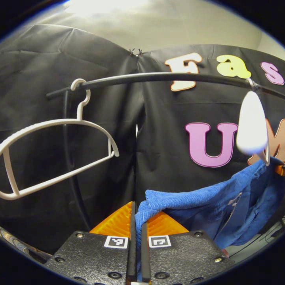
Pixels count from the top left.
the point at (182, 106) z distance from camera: 0.803 m.
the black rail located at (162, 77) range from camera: 0.188 m.
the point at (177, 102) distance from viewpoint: 0.826 m.
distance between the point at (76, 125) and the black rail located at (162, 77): 0.465 m.
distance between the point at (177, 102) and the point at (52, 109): 0.757 m.
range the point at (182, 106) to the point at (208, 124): 0.231 m.
